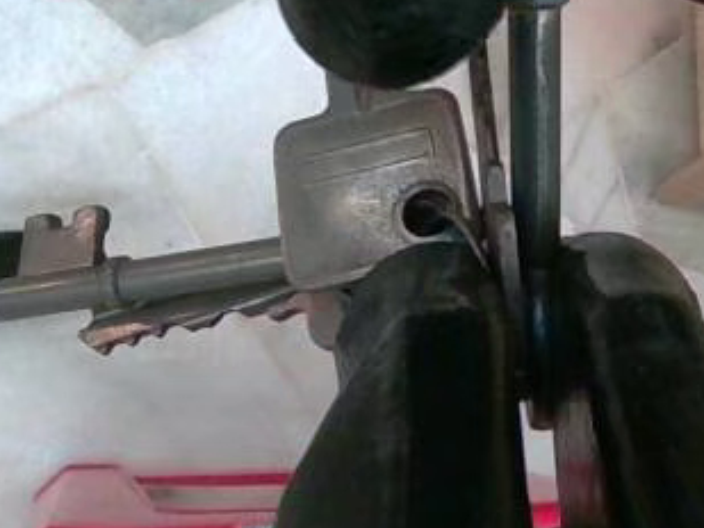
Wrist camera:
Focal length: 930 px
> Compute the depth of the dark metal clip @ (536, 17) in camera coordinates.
81mm
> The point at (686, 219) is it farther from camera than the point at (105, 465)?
Yes
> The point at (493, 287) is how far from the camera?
80mm
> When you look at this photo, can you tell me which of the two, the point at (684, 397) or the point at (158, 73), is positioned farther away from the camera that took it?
The point at (158, 73)
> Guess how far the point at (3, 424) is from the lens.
719mm
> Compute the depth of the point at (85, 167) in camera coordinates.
781mm
